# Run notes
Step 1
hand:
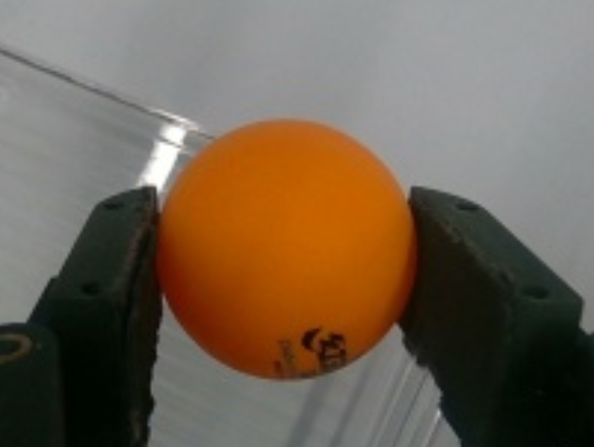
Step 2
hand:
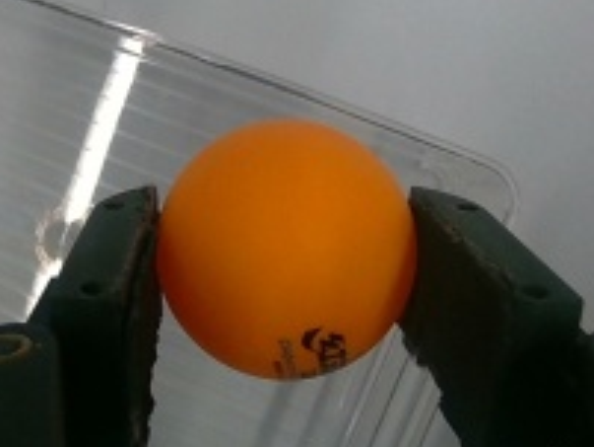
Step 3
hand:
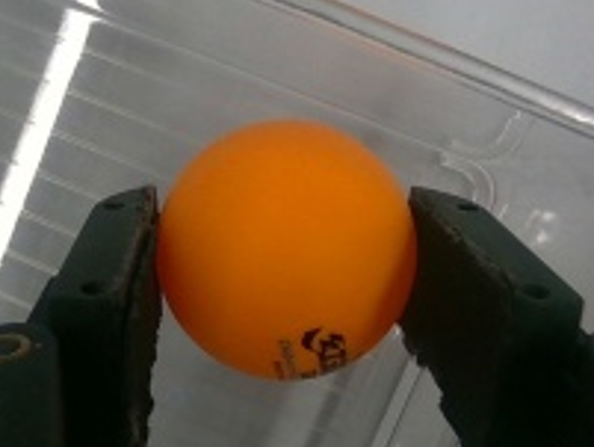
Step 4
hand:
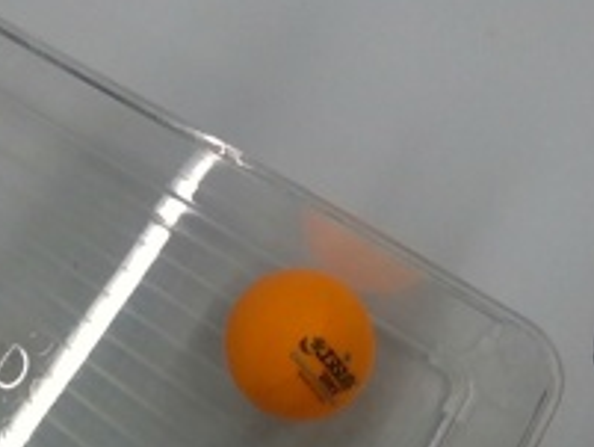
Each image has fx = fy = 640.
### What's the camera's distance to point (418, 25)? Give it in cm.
Approximately 23.1 centimetres.

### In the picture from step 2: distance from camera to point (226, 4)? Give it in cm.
Approximately 22.8 centimetres.

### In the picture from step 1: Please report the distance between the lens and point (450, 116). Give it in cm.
Approximately 25.4 centimetres.

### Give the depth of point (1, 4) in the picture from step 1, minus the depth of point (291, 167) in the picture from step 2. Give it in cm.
19.9 centimetres.

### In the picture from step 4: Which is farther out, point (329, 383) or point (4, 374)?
Point (4, 374).

